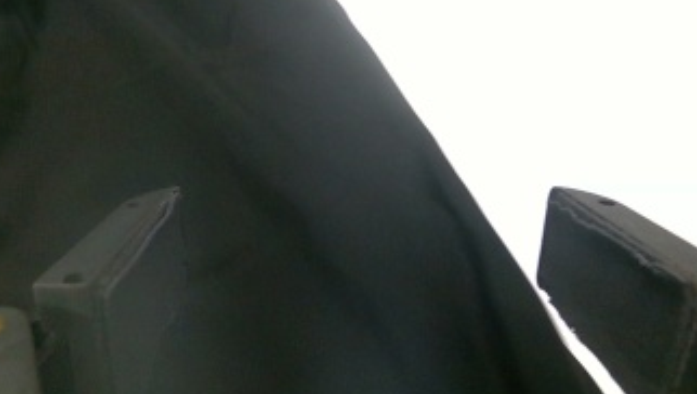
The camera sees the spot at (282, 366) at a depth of 0.126 m.
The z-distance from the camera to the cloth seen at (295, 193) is 0.162 m.
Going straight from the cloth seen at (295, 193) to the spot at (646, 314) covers 0.112 m.
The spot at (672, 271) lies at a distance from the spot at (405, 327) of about 0.073 m.
